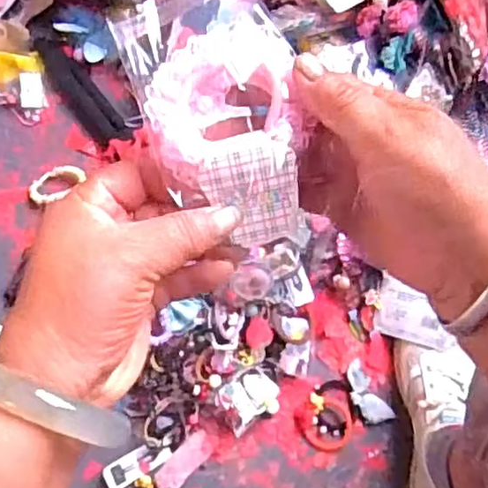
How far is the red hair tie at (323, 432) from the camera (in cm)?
71.4
